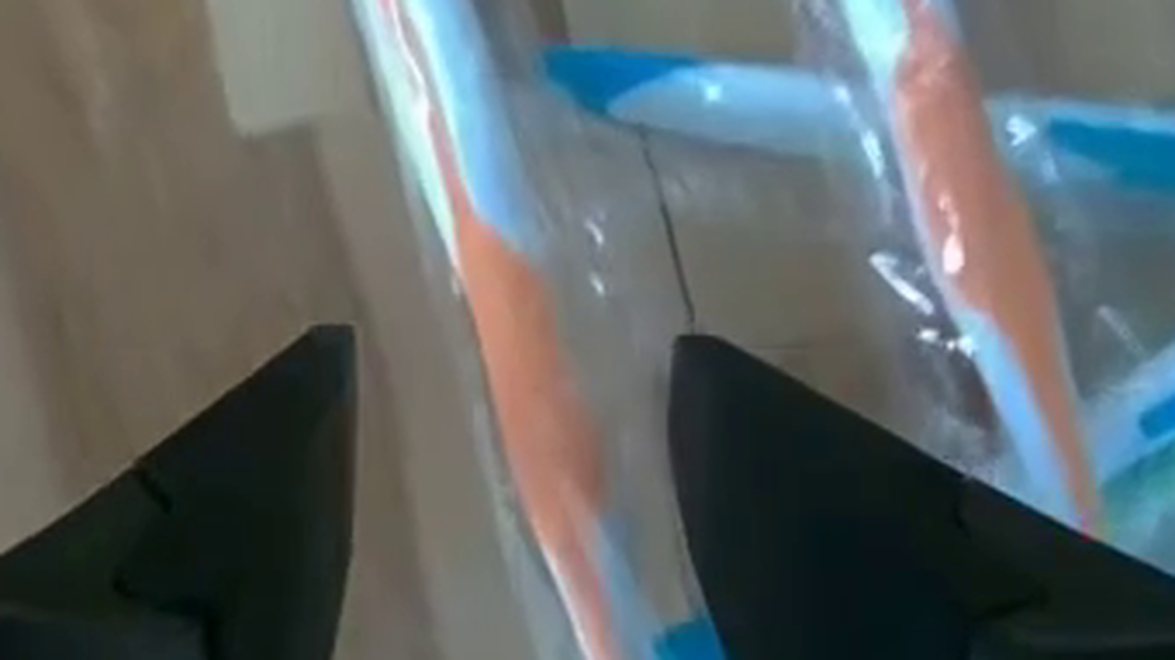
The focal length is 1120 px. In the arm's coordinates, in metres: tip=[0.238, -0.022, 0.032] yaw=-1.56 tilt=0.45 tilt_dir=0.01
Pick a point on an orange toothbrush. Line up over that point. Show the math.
Orange toothbrush: pixel (454, 233)
Where the gripper would land: (510, 386)
Error right in the image ≈ -0.007 m
Error up in the image ≈ 0.019 m
Image right, in the arm's axes = (cos(yaw), sin(yaw)) = (cos(-1.56), sin(-1.56)) = (0.011, -1.000)
Image up, in the arm's axes = (-sin(yaw), cos(yaw)) = (1.000, 0.011)
Move = error right × image right + error up × image up = -0.007 × (0.011, -1.000) + 0.019 × (1.000, 0.011) = (0.019, 0.007) m
New position = tip + move = (0.238, -0.022) + (0.019, 0.007) = (0.257, -0.015) m
Length of the move = √(0.019² + 0.007²) = 0.02025 m
Lined up to begin with (within 0.02 m)? 0.02025 ≥ 0.02, so no
